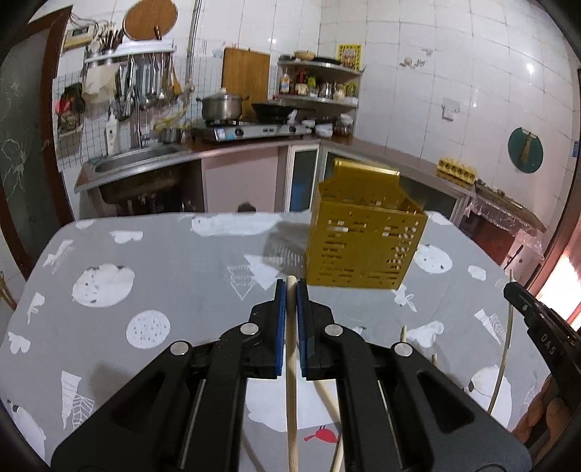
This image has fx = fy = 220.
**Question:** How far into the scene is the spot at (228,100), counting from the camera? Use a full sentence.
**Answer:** From the viewpoint of this photo, the spot at (228,100) is 108.1cm away.

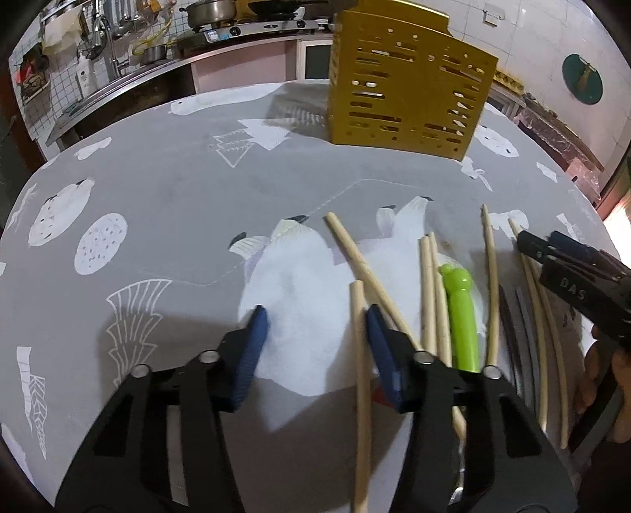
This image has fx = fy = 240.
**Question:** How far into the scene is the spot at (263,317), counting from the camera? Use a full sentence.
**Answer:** From the viewpoint of this photo, the spot at (263,317) is 11.4cm away.

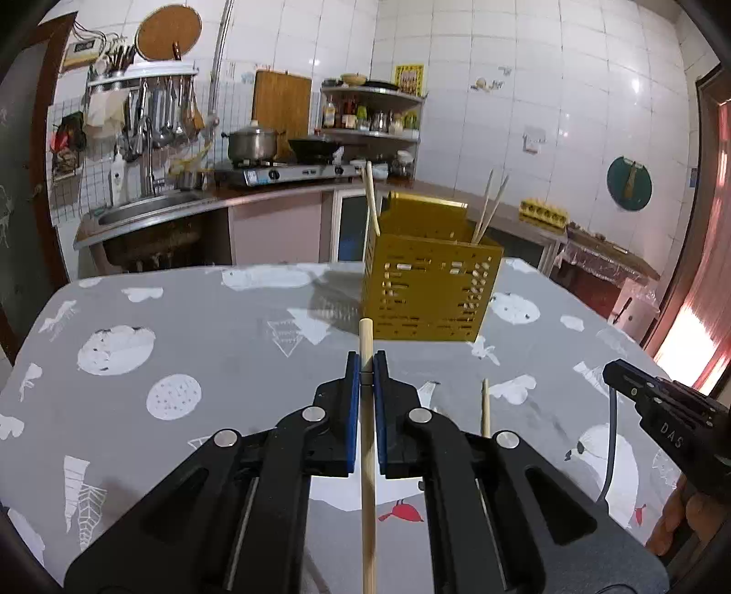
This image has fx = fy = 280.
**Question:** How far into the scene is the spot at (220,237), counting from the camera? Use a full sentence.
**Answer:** From the viewpoint of this photo, the spot at (220,237) is 104.8cm away.

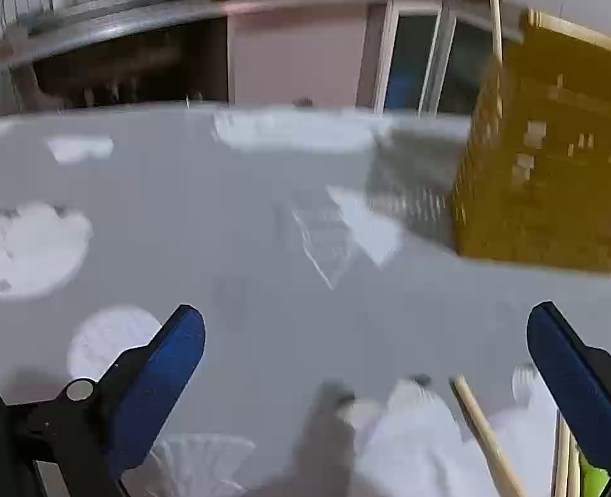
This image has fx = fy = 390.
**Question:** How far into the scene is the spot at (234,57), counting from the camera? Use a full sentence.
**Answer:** From the viewpoint of this photo, the spot at (234,57) is 97.3cm away.

